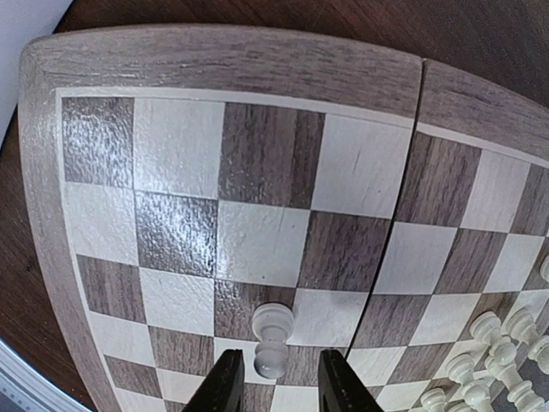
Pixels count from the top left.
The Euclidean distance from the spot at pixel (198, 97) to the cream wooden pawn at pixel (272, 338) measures 81 millimeters.
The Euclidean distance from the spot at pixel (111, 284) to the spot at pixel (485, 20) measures 195 millimeters.
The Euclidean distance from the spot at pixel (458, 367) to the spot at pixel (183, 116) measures 170 millimeters.
